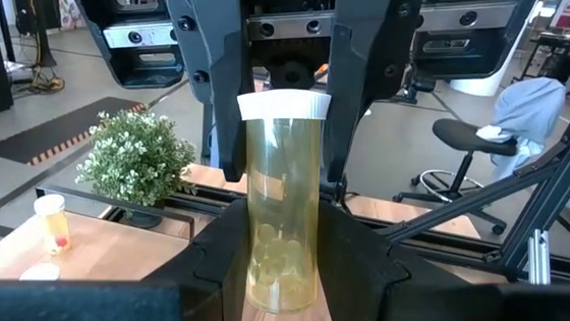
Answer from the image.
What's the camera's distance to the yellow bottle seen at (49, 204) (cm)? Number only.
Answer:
33.5
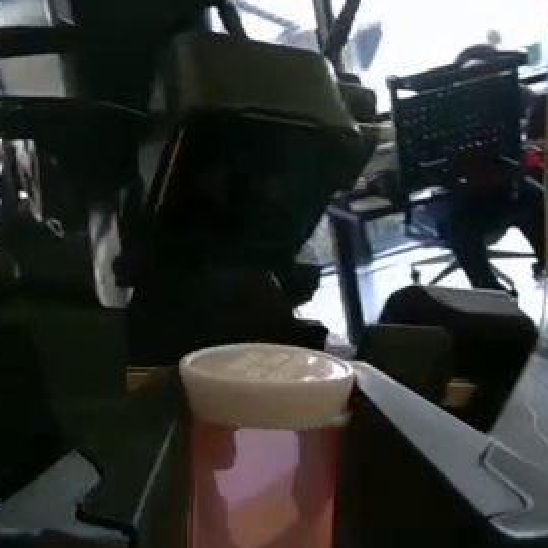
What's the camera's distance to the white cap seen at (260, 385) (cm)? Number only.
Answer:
9.2
